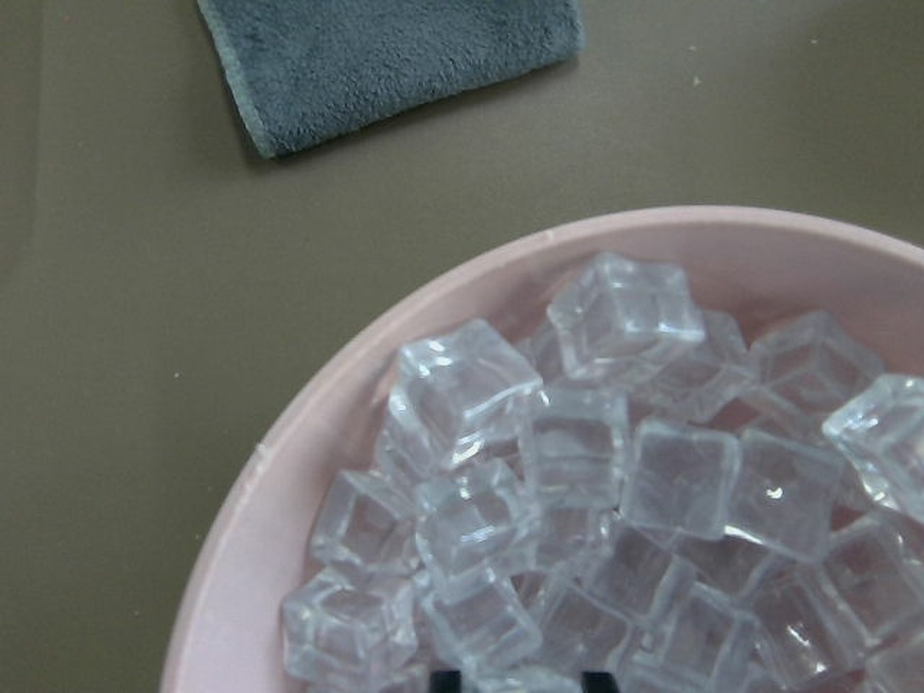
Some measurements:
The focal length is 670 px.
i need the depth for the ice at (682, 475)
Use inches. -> I'd estimate 5.8 inches.
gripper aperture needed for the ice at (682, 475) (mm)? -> 22 millimeters wide.
